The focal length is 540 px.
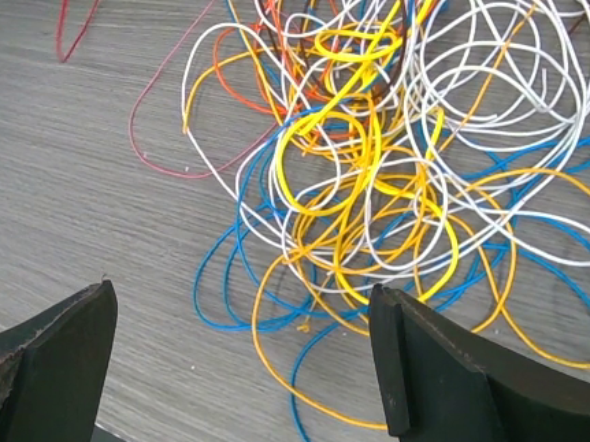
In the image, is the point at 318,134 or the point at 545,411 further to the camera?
the point at 318,134

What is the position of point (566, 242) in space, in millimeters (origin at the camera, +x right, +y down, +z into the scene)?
(132, 11, 271)

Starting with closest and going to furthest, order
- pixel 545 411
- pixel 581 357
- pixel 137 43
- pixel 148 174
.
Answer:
pixel 545 411, pixel 581 357, pixel 148 174, pixel 137 43

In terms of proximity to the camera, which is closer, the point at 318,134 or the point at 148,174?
the point at 318,134

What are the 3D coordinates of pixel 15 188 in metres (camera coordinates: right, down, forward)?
(-0.207, -0.025, 0.381)

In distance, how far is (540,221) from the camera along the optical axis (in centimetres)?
27.7

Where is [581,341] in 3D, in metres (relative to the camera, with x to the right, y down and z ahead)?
(0.134, 0.057, 0.260)

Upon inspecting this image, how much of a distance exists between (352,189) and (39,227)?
224 mm

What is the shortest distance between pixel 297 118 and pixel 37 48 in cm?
24.2

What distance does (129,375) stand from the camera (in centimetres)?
32.2

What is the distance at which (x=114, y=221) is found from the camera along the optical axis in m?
0.35

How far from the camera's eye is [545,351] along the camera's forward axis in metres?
0.26

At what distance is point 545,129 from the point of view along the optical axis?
281 millimetres

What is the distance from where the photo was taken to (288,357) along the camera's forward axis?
0.975 feet

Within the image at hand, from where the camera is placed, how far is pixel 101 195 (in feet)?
1.17

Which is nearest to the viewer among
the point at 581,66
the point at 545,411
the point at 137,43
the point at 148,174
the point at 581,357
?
the point at 545,411

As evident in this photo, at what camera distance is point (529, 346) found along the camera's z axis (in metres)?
0.27

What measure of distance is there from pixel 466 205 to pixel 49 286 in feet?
0.89

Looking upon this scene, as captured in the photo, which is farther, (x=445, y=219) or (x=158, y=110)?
(x=158, y=110)

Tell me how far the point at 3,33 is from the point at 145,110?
0.542 feet

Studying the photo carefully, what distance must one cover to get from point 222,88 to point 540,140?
18.8 centimetres

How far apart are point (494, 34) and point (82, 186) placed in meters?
0.27

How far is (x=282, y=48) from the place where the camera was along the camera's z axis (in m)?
0.31
